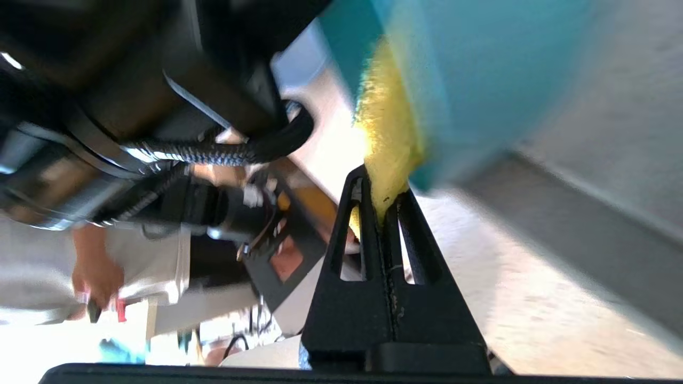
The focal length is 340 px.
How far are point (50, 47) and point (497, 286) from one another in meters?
0.319

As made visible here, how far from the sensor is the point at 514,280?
11.02 inches

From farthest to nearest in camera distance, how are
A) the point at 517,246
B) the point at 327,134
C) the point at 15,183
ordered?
the point at 327,134 > the point at 517,246 > the point at 15,183

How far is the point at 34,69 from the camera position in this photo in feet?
0.429

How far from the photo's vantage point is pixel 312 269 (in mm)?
488

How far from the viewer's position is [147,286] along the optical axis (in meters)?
1.009

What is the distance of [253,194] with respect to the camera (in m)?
0.533

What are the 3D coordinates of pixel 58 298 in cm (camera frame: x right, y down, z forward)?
(-80.3, 30.8, 96.6)

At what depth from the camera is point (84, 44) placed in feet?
0.428

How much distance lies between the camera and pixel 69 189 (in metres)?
0.163

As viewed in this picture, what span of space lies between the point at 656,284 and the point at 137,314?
1.596 metres

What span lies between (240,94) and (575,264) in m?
0.258

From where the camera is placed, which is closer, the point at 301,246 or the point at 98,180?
the point at 98,180

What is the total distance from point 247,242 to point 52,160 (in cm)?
41.5

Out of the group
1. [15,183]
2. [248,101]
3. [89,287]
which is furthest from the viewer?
[89,287]

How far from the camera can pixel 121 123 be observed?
146 mm

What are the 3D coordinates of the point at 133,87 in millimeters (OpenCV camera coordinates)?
(-85, -42, 139)

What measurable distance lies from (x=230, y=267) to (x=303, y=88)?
815mm

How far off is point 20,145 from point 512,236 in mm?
309

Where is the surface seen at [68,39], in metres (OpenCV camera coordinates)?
(-0.103, -0.056, 0.129)

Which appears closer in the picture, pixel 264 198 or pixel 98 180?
pixel 98 180

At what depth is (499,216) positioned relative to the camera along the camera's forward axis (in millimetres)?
286

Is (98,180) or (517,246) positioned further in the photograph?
(517,246)
